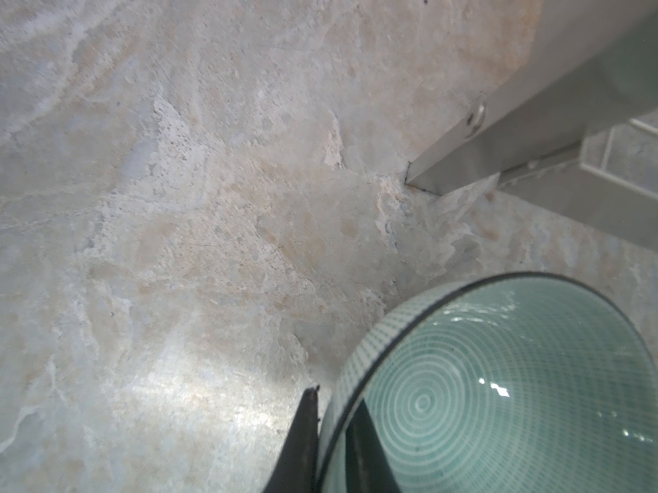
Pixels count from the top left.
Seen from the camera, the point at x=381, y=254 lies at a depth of 13 centimetres.
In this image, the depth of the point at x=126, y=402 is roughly 13 centimetres.
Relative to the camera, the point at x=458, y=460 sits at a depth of 11 centimetres.
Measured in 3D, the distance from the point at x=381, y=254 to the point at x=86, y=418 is 15 centimetres.
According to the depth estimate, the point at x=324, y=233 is 13 centimetres from the camera.
